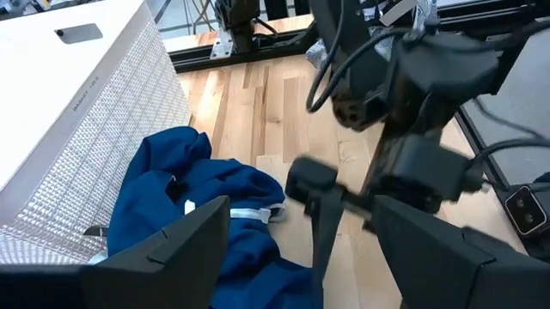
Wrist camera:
Prompt: Which way, and how far, should the hand shift sideways to be centered on the garment near column 204, row 182? In centimeters, please. Roughly is fine.
Response: left by 10

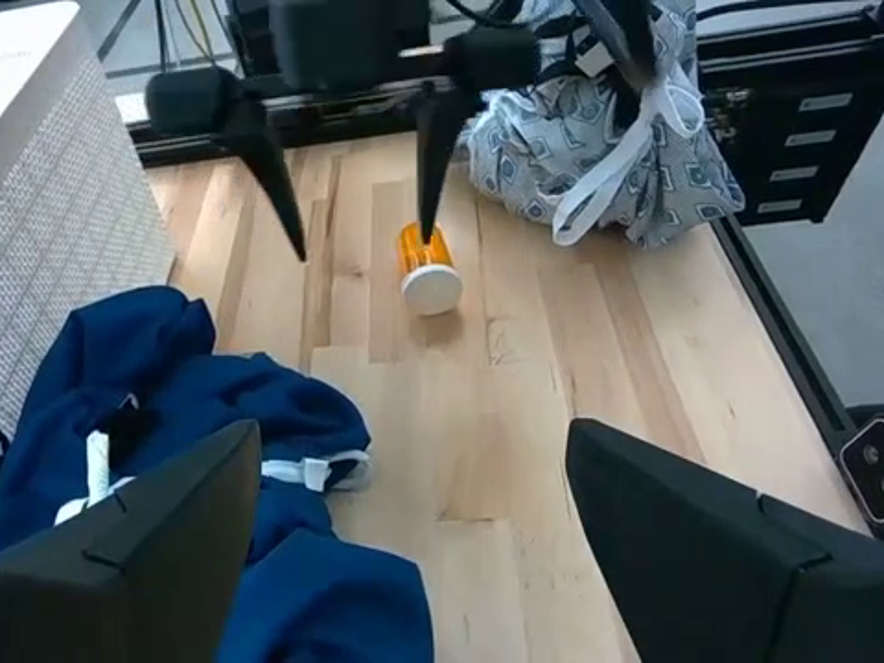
Prompt: Which way, and how far, should the hand shift sideways to be centered on the small orange pill bottle near column 426, row 267? In centimeters, please. Roughly is fine.
Response: right by 4

